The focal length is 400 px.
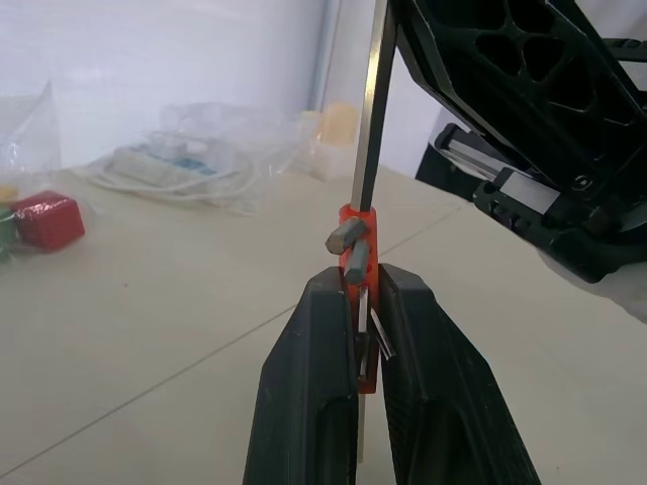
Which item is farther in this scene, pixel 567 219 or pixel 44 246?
pixel 44 246

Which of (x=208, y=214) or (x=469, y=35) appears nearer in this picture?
(x=469, y=35)

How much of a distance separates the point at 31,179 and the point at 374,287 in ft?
1.69

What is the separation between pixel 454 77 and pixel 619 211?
2.26 inches

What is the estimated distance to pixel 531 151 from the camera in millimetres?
83

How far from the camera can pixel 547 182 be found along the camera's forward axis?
9.5 centimetres

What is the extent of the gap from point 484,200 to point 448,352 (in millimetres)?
72

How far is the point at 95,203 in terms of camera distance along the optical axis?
1.510 ft

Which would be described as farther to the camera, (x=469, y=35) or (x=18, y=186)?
(x=18, y=186)

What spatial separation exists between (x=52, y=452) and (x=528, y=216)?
0.26 metres

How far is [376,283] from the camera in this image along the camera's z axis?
0.09 metres

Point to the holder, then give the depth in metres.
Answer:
(371, 236), 0.092 metres

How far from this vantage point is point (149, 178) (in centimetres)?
52.6

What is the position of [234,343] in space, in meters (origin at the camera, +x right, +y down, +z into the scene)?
(-0.067, 0.074, 0.297)

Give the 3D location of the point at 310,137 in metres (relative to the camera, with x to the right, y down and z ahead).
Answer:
(-0.021, -0.184, 0.674)

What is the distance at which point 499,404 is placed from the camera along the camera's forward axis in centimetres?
6.0

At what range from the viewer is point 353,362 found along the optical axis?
0.06 m

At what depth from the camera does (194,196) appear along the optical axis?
0.51m
